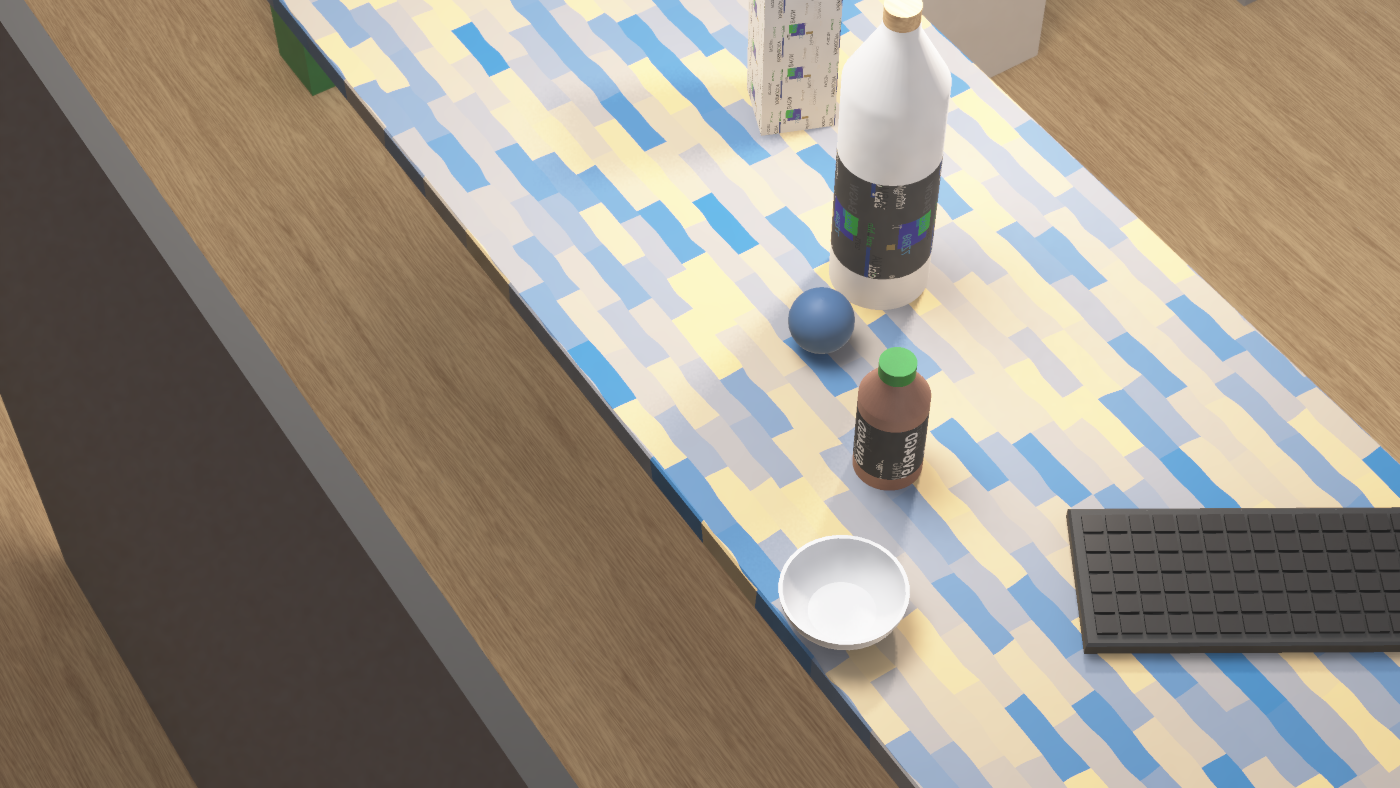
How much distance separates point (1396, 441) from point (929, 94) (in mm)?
1414

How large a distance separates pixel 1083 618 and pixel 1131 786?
0.141m

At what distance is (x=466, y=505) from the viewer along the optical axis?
9.523ft

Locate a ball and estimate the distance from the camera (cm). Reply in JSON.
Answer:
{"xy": [821, 320], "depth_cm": 189.9}

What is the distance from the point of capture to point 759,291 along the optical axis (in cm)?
198.6

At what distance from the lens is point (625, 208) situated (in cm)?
204.8

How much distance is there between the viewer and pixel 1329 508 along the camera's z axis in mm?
1823

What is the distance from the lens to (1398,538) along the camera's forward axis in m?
1.801

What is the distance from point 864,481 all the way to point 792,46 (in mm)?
419

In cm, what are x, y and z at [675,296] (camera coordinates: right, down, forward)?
(-2.1, -8.5, 198.2)

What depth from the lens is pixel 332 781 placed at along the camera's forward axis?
65.04 inches

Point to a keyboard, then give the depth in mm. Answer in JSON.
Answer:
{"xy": [1237, 579], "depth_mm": 1777}

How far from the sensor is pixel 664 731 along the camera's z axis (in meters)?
2.697

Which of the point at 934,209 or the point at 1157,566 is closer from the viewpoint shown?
the point at 1157,566

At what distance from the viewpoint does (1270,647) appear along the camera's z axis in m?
1.747

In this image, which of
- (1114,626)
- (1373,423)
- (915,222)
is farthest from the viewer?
(1373,423)

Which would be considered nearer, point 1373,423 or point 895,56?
point 895,56

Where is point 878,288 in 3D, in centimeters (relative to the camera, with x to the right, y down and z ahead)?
(15.3, -9.0, 195.1)

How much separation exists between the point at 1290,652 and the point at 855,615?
335mm
